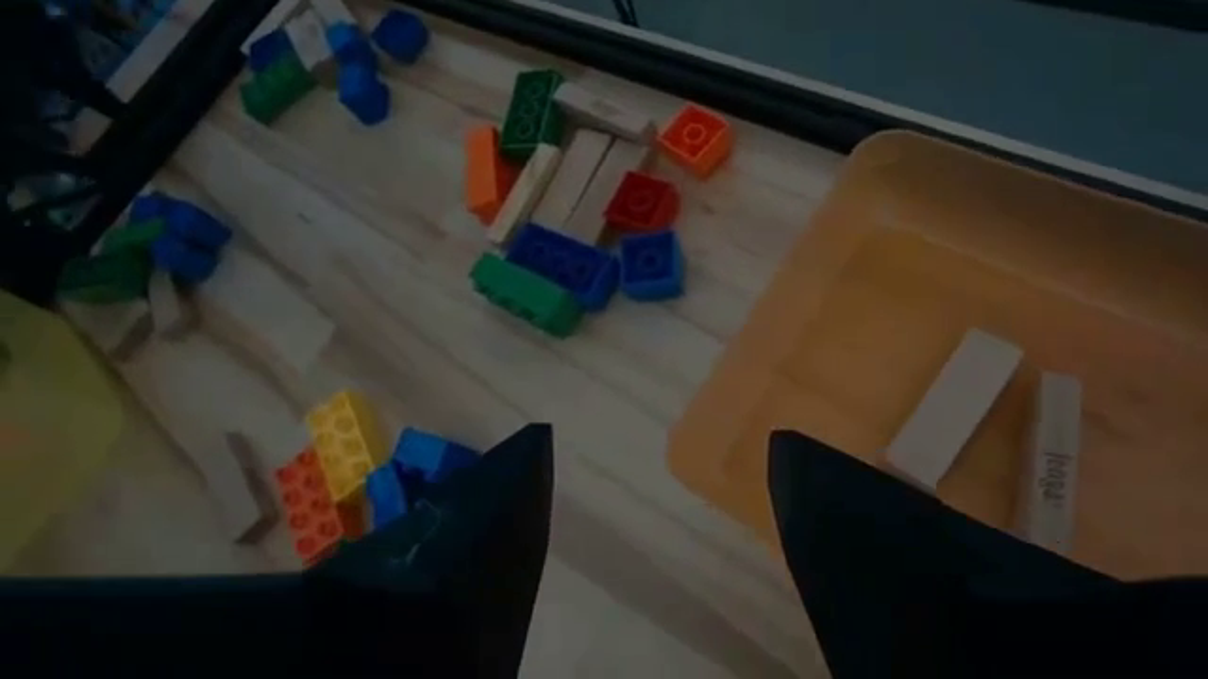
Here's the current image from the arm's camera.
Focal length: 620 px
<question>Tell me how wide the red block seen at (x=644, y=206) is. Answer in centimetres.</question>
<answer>3.9 centimetres</answer>
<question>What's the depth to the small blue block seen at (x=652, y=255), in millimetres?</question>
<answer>342 millimetres</answer>
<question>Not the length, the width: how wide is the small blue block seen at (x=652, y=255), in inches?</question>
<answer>1.4 inches</answer>
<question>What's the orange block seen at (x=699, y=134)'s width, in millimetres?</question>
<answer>40 millimetres</answer>
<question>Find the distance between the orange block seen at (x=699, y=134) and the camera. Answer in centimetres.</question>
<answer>36.8 centimetres</answer>
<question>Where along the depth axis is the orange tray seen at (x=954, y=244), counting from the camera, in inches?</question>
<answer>12.3 inches</answer>
